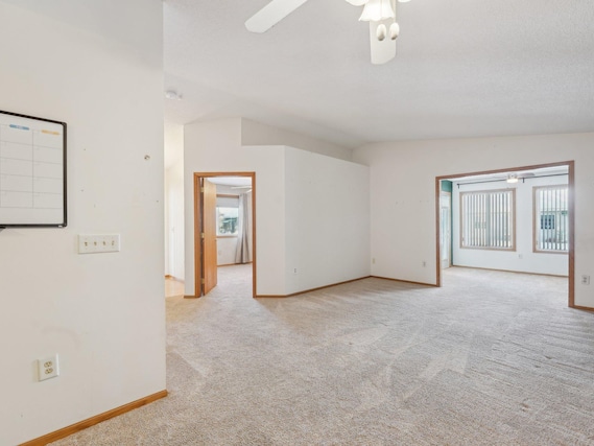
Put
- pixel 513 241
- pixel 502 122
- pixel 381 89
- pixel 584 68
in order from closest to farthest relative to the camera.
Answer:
pixel 584 68 → pixel 381 89 → pixel 502 122 → pixel 513 241

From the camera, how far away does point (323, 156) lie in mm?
5428

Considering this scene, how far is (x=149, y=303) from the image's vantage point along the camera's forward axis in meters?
2.09

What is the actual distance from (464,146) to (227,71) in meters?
4.16

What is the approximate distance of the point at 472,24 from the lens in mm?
2032

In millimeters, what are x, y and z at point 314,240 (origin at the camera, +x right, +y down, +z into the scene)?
(323, 307, 5315)

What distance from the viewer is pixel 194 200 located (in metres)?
4.89

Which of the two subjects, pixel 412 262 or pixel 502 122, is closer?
pixel 502 122

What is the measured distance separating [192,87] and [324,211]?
2.90m

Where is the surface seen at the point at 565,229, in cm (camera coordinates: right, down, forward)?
(608, 14, 665)

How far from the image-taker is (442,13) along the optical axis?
1953 millimetres

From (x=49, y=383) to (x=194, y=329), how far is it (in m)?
1.80

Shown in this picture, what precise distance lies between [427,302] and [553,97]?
9.63 feet

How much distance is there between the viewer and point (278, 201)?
15.8 feet

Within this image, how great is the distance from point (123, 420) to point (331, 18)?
293 cm

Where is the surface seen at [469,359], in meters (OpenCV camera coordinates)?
(1.51, 1.19, 2.60)

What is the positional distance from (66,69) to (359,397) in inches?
106

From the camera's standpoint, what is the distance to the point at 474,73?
2.70 meters

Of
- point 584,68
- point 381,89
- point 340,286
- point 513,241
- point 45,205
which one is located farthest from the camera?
point 513,241

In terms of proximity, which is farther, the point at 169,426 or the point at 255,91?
the point at 255,91

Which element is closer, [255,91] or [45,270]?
[45,270]

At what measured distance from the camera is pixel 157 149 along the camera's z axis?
6.95ft

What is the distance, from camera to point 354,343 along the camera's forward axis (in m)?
3.01
